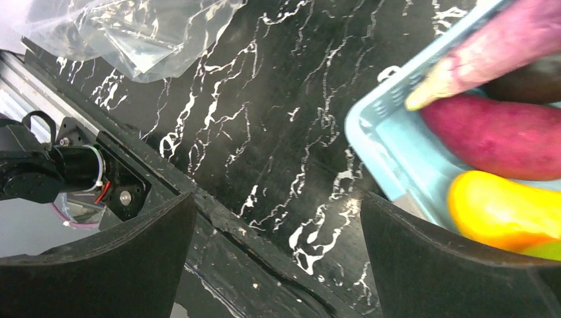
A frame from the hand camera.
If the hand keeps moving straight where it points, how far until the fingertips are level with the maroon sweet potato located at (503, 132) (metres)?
approximately 0.05 m
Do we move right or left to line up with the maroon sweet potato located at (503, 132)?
right
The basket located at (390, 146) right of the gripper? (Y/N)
Y
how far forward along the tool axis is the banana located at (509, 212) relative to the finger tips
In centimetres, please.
approximately 1 cm
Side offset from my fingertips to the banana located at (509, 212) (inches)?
right by 6 in
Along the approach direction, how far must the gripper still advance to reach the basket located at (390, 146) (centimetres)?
approximately 9 cm
